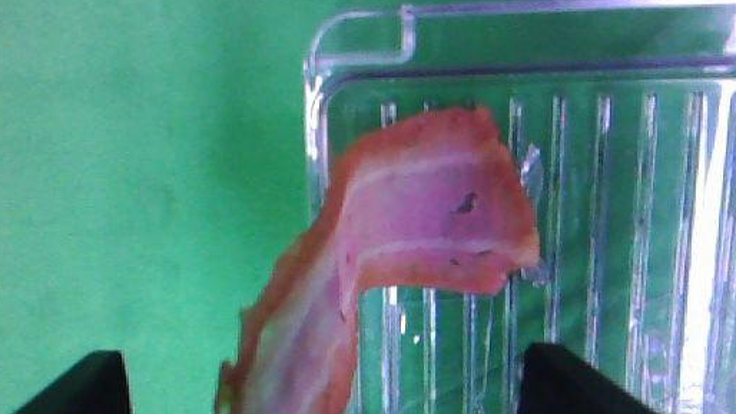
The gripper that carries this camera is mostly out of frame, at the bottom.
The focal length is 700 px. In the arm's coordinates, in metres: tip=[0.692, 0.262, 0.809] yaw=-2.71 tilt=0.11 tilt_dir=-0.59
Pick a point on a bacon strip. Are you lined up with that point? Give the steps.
Bacon strip: at (360, 272)
Spot straight below the gripper: (322, 373)
Error right in the image ≈ 0.008 m
Error up in the image ≈ -0.002 m
Image right, in the arm's axes = (cos(yaw), sin(yaw)) = (cos(-2.71), sin(-2.71)) = (-0.908, -0.418)
Image up, in the arm's axes = (-sin(yaw), cos(yaw)) = (0.418, -0.908)
Move = error right × image right + error up × image up = 0.008 × (-0.908, -0.418) + (-0.002) × (0.418, -0.908) = (-0.008, -0.002) m
Target = tip + move = (0.692, 0.262) + (-0.008, -0.002) = (0.684, 0.260) m
Distance to move = √((-0.008)² + (-0.002)²) = 0.008 m
Lined up (within 0.02 m)? 0.008 < 0.02, so yes
